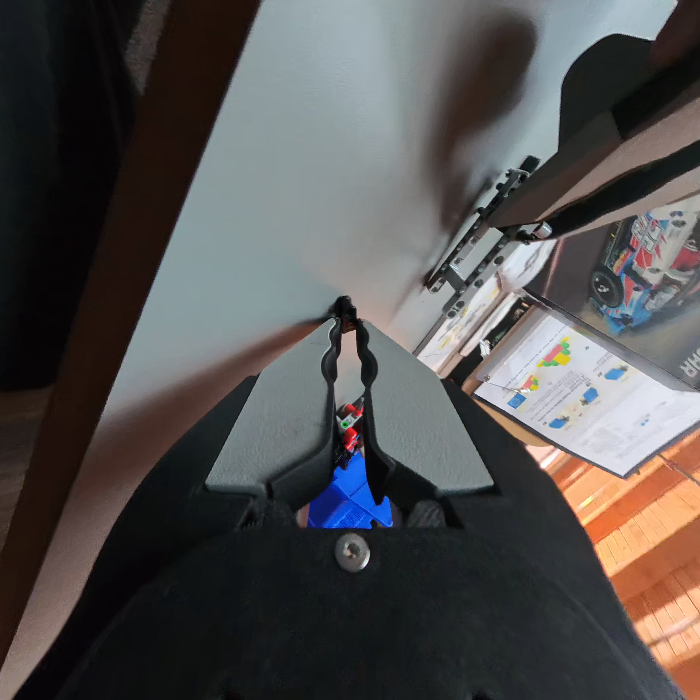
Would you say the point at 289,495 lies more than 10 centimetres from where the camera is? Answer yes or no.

No

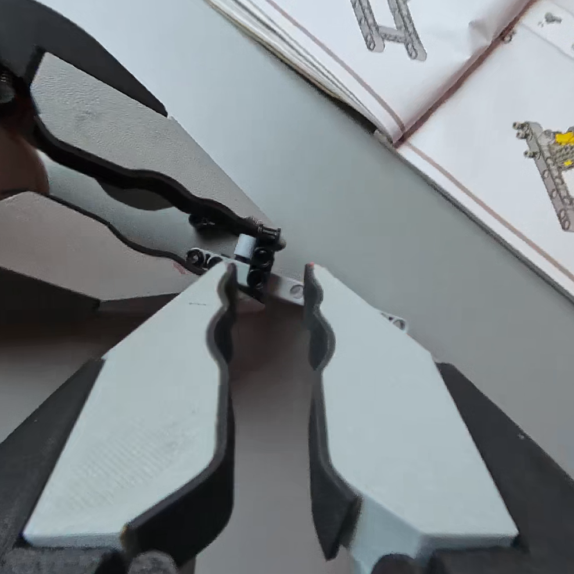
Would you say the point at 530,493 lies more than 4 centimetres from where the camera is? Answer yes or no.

Yes

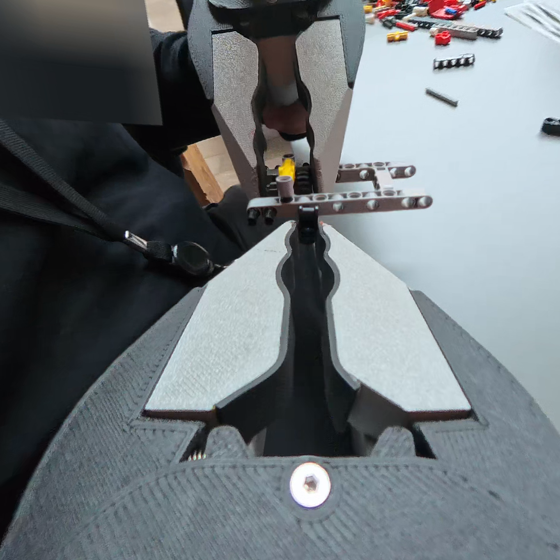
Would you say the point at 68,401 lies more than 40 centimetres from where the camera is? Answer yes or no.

No

